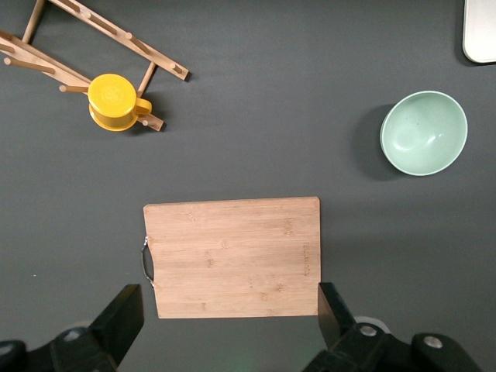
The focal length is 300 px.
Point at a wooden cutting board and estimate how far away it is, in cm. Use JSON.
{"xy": [231, 259], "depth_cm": 58.1}
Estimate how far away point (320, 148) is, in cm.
54.4
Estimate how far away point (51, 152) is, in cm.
57.0
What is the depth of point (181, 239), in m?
0.58
